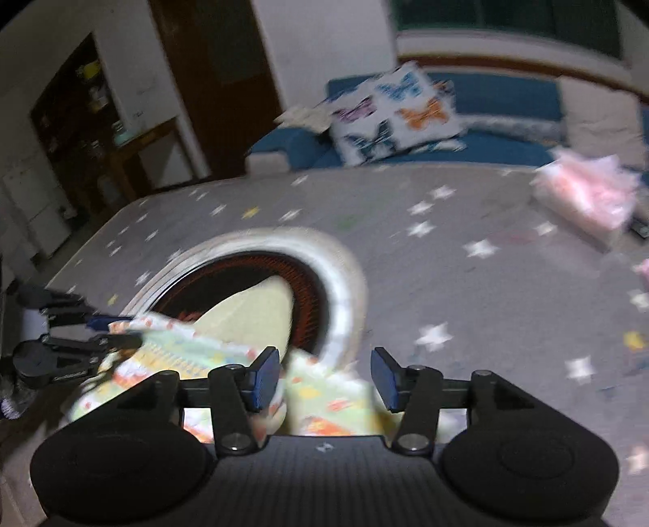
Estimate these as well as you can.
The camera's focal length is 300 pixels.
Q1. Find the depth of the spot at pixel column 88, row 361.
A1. Around 19.8 centimetres.

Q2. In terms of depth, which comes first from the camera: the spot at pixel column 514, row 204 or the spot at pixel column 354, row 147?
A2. The spot at pixel column 514, row 204.

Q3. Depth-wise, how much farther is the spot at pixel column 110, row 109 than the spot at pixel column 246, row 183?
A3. Around 160.0 centimetres.

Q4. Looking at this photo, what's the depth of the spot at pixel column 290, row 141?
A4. Around 119.5 centimetres.

